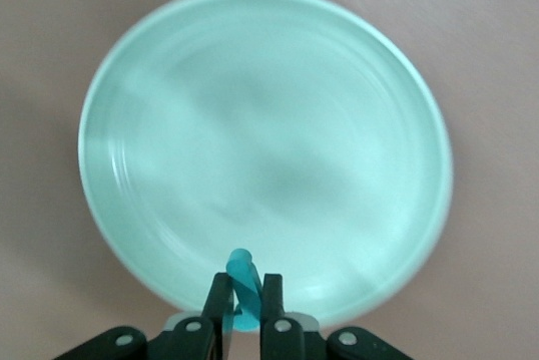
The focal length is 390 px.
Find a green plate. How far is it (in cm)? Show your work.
Location: (255, 121)
Edges: (80, 129), (450, 174)
Size in pixels = √((450 - 80)² + (174 - 129)²) = 373 px
Actual size ≈ 19.4 cm
Depth = focal length × actual size / size in pixels = 390 × 19.4 / 373 = 20.3 cm
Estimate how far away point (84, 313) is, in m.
0.291
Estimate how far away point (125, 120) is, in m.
0.217
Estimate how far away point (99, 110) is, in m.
0.207
